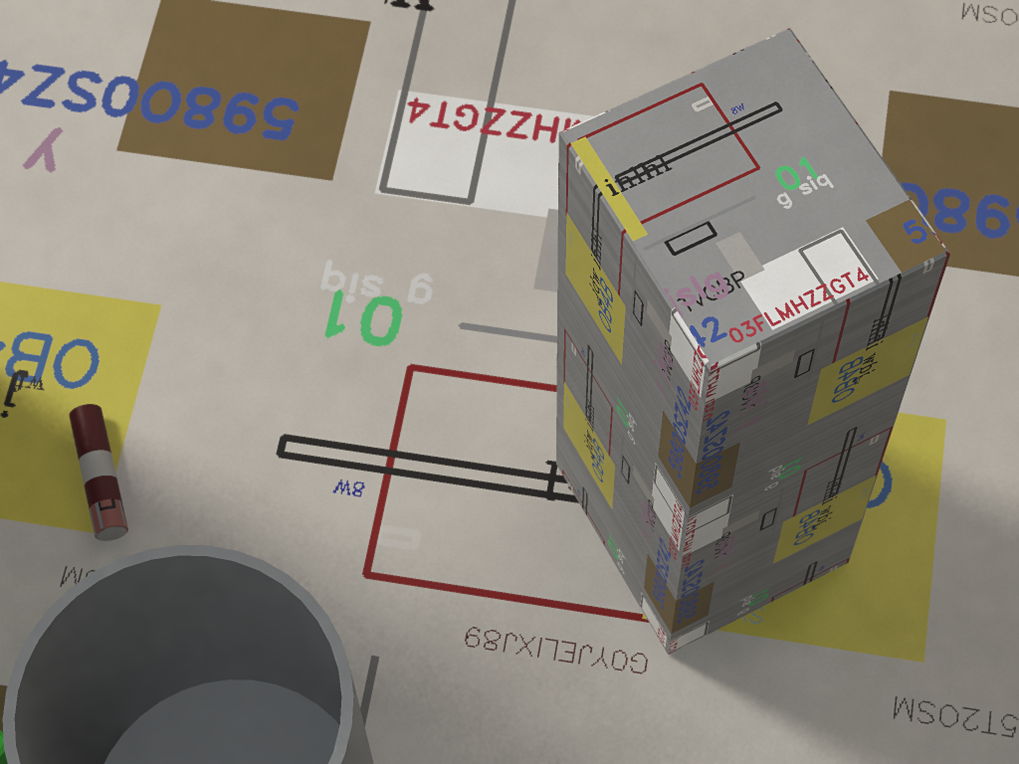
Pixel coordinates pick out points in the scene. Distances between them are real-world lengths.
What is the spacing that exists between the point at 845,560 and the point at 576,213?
0.614 ft

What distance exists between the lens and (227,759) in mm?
651

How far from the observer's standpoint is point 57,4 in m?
0.779

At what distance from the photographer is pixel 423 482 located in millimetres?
694

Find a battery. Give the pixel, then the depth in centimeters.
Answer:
[98, 473], 68.6 centimeters

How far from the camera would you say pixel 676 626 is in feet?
2.119

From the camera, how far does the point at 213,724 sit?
656 mm

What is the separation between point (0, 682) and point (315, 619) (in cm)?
15.0

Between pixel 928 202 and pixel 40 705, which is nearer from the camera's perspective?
pixel 40 705

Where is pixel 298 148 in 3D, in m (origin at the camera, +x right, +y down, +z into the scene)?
(-0.072, -0.080, 0.750)

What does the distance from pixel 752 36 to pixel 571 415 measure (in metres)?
0.192

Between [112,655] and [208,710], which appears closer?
[112,655]

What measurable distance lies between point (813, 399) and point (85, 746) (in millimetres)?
236

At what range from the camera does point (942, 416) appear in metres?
0.701

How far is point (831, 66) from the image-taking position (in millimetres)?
762

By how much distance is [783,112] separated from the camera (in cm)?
52.4

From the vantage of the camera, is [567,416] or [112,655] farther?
[567,416]

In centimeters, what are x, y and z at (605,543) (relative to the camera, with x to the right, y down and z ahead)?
(3.0, 5.0, 67.9)
